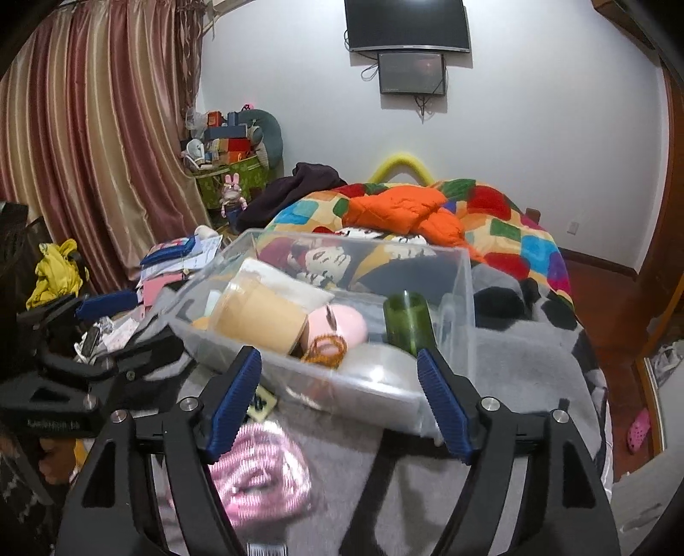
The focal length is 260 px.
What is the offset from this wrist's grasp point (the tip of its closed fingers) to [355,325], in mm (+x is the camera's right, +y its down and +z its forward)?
(15, -2, 90)

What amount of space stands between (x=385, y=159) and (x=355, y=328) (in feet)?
5.472

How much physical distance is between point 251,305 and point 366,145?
1.707 metres

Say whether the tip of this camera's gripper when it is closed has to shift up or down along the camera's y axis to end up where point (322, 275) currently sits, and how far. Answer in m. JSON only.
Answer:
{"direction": "up", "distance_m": 0.047}

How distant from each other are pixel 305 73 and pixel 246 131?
0.582 meters

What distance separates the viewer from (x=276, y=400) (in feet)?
0.642

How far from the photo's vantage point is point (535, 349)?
0.199m

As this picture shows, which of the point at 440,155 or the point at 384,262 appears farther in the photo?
the point at 440,155

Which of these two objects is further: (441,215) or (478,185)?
(478,185)

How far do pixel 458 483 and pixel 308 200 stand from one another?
34.78 inches

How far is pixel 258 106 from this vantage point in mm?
1619

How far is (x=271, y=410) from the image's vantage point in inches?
8.02

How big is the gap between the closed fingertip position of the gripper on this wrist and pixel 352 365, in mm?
41

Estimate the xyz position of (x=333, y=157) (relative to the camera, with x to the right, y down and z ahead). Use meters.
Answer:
(-0.022, -0.893, 1.720)

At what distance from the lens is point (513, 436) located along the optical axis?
0.054 metres

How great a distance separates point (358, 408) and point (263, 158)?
1.856 m

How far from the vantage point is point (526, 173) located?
1.271 m

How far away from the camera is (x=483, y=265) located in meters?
0.400

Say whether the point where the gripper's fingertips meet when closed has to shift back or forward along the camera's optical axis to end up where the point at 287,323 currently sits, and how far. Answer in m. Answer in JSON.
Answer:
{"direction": "forward", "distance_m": 0.069}

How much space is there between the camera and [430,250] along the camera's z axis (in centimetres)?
24.7

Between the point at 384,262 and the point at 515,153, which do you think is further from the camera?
the point at 515,153

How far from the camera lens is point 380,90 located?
1272 mm

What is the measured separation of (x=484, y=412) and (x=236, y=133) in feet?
6.329

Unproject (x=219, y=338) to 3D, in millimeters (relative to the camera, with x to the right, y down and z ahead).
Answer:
(-85, 39, 177)

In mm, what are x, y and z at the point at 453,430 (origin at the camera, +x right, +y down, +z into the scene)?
(37, 47, 69)

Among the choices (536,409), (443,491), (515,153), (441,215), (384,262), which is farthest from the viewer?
(515,153)

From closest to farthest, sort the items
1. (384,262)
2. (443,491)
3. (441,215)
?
(443,491), (384,262), (441,215)
